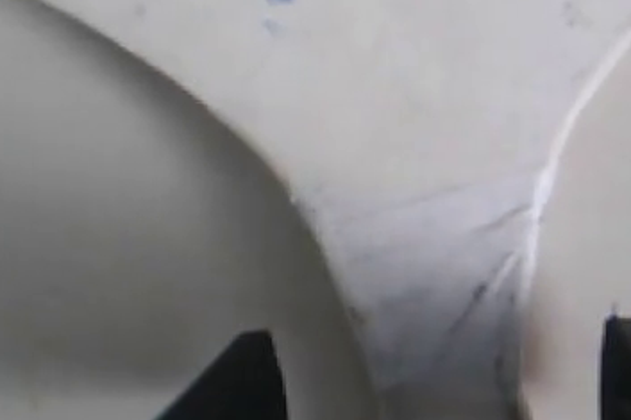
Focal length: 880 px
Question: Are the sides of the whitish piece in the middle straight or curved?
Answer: Its sides are curved.

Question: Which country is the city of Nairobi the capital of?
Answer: Nairobi is the capital of Kenya.

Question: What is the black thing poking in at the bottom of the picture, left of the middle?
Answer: a gripper fingertip

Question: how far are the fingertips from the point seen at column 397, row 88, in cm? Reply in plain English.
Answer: About 4 cm.

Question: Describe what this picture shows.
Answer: A blurry close-up shows a scuffed, whitish piece that narrows toward the bottom between two smooth, pale areas, with black gripper tips at the lower edge.

